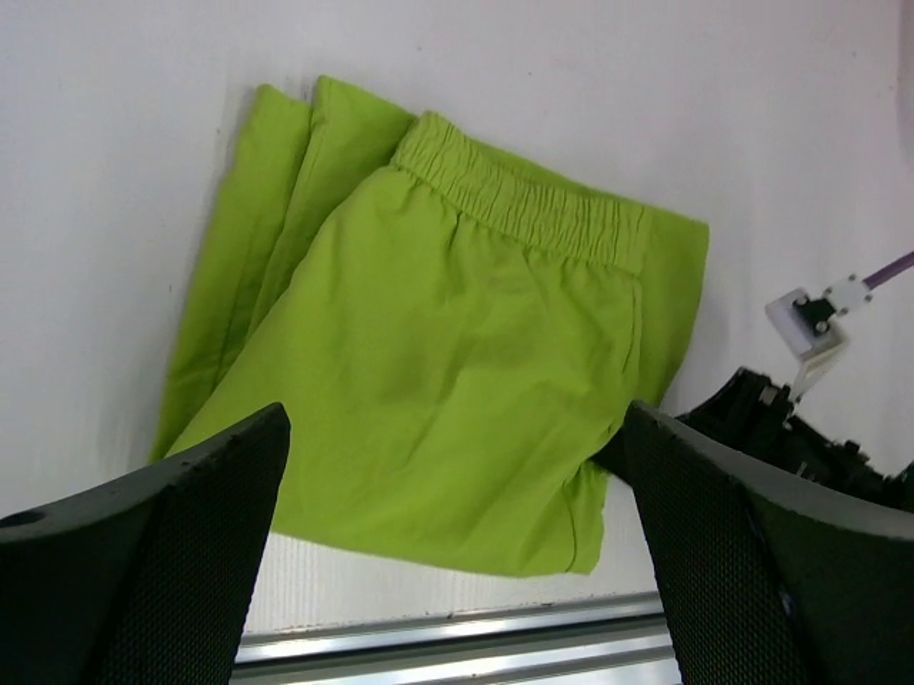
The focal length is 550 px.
- gripper tip distance to the green shorts seen at (457,371) (millimeters): 176
